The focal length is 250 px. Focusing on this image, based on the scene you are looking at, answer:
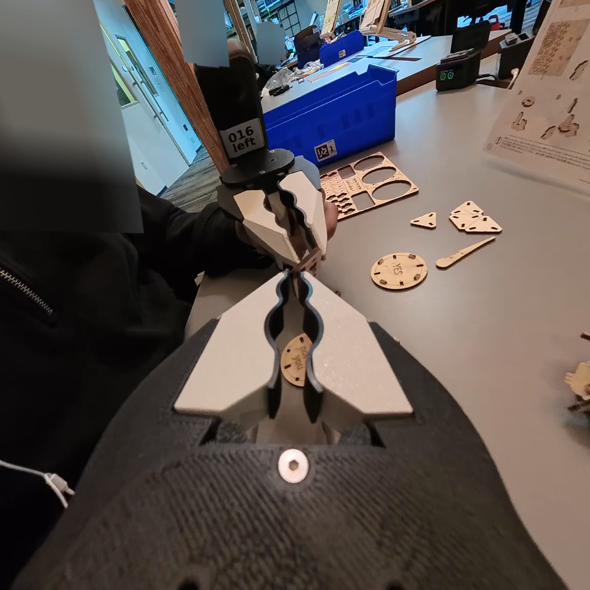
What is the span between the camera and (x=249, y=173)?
229mm

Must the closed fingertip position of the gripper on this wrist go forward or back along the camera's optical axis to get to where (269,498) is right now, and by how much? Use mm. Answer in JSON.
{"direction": "back", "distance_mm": 107}

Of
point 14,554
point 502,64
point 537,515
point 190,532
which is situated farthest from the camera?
point 502,64

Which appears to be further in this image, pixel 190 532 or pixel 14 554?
pixel 14 554

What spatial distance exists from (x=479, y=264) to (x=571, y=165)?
14.2 centimetres

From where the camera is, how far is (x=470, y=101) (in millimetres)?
476

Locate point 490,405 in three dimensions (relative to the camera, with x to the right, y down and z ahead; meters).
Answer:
(0.122, 0.069, 0.154)

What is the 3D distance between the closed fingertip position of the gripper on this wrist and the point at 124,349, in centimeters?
20.4

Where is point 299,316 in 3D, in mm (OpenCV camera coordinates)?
(5, 23, 260)

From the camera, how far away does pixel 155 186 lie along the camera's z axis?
12.687ft

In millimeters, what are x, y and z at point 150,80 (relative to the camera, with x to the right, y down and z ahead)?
(-2539, -3775, 4347)

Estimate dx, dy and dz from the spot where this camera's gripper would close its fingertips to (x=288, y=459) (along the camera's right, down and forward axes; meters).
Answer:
(-0.001, 0.049, -0.101)

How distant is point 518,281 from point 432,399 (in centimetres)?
20.3

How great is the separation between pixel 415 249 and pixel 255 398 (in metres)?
0.26

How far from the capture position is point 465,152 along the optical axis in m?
0.36

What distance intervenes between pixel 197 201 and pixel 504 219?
3.56m

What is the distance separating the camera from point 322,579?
0.04 metres

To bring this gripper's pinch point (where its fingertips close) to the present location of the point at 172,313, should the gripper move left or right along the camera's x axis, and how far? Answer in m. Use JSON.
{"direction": "left", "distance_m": 0.154}

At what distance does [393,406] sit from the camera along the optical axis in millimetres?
65

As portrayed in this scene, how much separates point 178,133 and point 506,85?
5.79 meters

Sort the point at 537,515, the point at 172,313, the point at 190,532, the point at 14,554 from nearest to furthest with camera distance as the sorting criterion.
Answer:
the point at 190,532 < the point at 537,515 < the point at 14,554 < the point at 172,313

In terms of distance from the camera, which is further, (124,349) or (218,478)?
(124,349)

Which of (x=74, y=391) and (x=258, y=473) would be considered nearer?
(x=258, y=473)

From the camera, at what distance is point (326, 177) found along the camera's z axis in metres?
0.47

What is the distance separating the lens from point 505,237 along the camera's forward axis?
23.6cm

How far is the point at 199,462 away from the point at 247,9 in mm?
7261

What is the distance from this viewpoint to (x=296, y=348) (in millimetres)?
232
